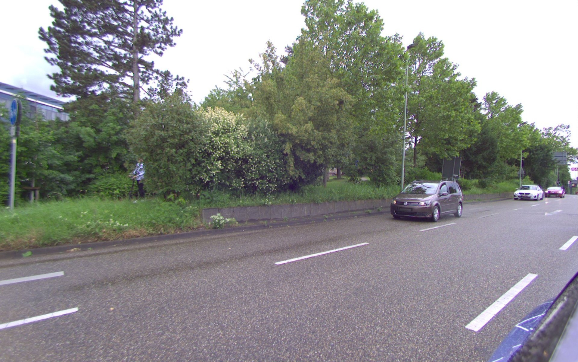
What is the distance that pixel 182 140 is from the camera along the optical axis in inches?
354

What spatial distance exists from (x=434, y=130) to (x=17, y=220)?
23598 mm

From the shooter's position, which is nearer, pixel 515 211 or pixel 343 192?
pixel 343 192

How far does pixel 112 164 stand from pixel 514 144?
129 feet

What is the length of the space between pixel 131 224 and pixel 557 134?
79.8 meters

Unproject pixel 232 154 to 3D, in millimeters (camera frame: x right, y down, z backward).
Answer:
(-1708, -709, -9752)

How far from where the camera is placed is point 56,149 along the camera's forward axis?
1431 cm

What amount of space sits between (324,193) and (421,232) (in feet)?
14.4

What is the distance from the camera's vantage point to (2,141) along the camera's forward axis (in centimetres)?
1118

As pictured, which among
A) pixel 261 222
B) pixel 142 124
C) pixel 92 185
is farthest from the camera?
pixel 92 185

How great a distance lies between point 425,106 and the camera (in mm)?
19546

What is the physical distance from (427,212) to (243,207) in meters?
6.98

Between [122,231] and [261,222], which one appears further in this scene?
[261,222]

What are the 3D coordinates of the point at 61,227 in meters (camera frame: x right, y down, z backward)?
(-4.77, 1.03, -6.38)

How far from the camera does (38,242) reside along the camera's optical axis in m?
5.99

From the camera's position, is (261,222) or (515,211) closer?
(261,222)

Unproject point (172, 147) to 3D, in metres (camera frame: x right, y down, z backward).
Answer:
(-3.36, -0.86, -8.88)

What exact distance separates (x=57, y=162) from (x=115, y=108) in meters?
3.94

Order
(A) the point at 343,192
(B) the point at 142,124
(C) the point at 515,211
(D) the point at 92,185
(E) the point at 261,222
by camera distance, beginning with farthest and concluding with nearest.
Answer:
1. (C) the point at 515,211
2. (D) the point at 92,185
3. (A) the point at 343,192
4. (E) the point at 261,222
5. (B) the point at 142,124

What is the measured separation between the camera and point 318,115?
470 inches

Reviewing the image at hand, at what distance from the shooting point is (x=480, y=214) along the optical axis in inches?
541

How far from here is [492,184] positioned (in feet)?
99.2

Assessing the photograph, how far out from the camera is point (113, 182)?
14.7 metres
